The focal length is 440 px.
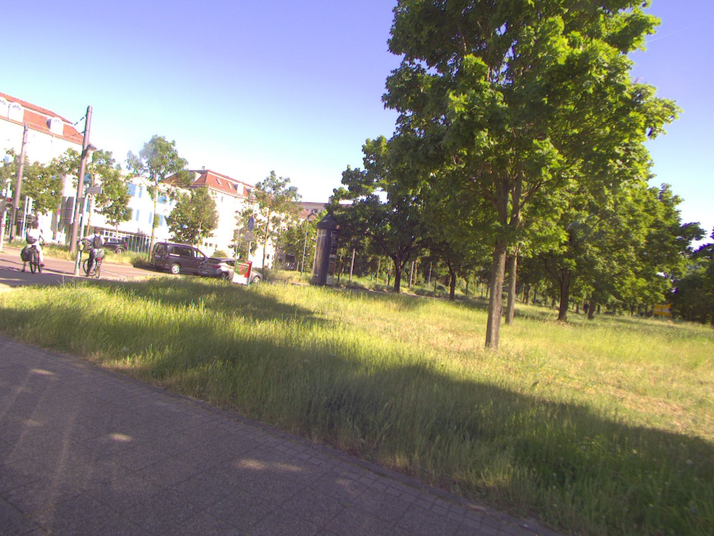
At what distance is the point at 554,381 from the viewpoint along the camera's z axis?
7973 mm

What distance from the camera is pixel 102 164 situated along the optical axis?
33.6m

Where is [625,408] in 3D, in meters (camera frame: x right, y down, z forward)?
(3.77, 1.90, 6.40)

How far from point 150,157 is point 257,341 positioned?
25957 mm

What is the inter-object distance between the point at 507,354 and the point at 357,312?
5.44 m

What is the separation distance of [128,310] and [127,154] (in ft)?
76.5

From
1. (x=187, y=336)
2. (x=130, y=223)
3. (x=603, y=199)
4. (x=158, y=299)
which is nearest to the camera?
(x=187, y=336)

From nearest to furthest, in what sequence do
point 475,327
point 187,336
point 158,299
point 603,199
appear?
point 187,336 < point 603,199 < point 158,299 < point 475,327

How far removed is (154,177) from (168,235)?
42716mm

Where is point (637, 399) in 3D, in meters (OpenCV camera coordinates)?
(4.63, 2.10, 7.55)

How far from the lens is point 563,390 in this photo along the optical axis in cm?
721

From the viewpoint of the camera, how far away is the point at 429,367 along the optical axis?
6.31m

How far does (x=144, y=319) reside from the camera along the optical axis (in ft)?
20.8

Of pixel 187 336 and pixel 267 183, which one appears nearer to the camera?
pixel 187 336

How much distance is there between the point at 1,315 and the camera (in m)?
6.88

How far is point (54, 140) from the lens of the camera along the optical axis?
5680cm

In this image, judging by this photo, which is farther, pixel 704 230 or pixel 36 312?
pixel 704 230

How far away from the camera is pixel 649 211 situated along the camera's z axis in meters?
24.8

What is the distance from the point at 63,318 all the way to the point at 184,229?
57.4m

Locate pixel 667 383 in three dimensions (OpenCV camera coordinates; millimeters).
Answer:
(5969, 2145, 8803)

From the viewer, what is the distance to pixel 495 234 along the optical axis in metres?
8.78

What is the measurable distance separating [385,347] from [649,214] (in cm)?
2263

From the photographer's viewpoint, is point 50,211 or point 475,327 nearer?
point 475,327
